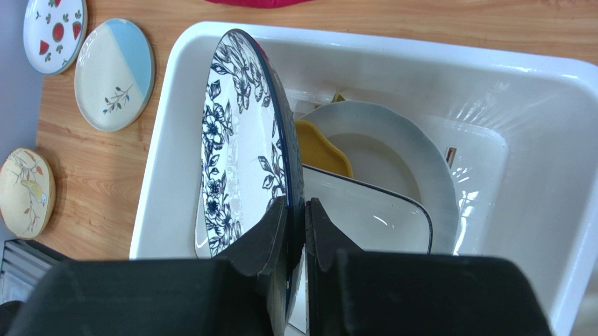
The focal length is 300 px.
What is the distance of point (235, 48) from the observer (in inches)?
7.00

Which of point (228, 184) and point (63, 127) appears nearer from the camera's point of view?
point (228, 184)

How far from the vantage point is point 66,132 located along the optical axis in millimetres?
627

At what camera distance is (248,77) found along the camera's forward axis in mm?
177

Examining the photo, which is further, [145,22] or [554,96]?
[145,22]

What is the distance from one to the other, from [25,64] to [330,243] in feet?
2.858

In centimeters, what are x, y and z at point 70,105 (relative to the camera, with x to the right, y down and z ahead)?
(-47.0, -12.9, 62.3)

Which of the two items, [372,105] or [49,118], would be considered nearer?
[372,105]

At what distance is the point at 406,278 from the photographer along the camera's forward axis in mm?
33

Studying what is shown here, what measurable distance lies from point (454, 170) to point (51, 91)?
2.608ft

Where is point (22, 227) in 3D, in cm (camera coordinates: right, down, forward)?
(-60.3, 13.5, 65.9)

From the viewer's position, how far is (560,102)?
19.4cm

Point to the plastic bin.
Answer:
(547,210)

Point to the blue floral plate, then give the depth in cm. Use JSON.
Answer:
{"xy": [242, 140], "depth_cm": 20.0}

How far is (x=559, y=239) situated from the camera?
20.1cm

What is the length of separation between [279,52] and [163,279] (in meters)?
0.271

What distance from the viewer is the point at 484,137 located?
32.3 centimetres

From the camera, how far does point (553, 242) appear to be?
0.685 ft

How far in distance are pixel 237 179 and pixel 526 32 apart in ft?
1.121
